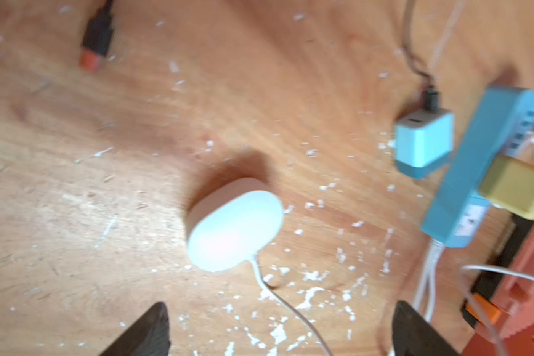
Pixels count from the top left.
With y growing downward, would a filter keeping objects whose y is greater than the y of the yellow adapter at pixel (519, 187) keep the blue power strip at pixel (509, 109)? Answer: No
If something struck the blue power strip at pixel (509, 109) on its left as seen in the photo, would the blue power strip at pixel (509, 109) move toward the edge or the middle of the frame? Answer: The edge
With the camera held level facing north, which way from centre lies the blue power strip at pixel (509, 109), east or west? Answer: East
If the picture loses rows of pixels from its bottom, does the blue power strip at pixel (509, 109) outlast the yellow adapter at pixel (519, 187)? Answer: Yes
